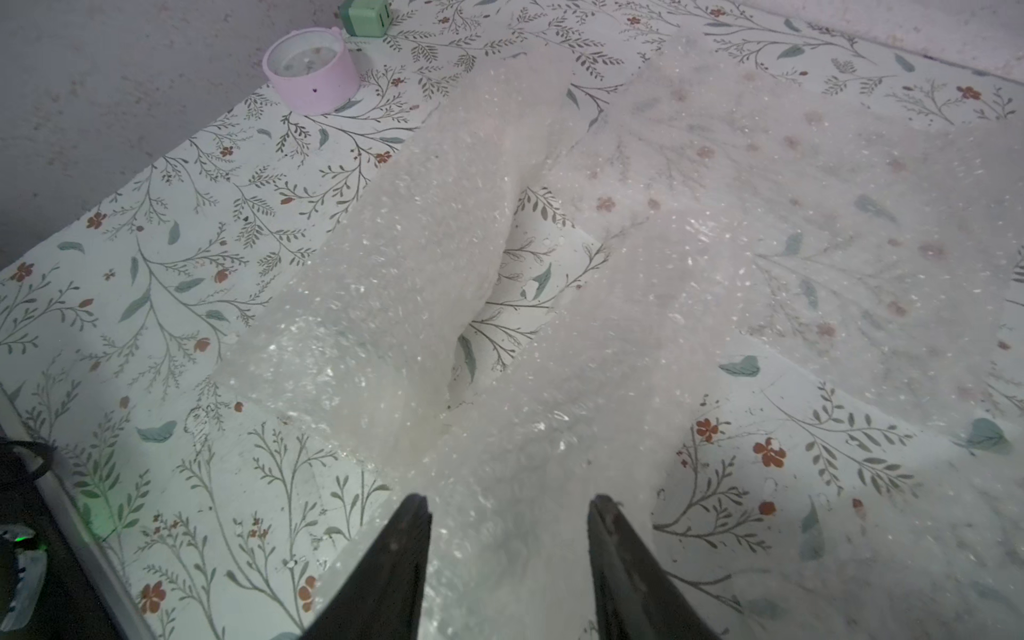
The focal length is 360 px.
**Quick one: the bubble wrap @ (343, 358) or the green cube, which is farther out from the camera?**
The green cube.

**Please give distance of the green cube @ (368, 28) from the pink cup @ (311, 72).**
3.9 inches.

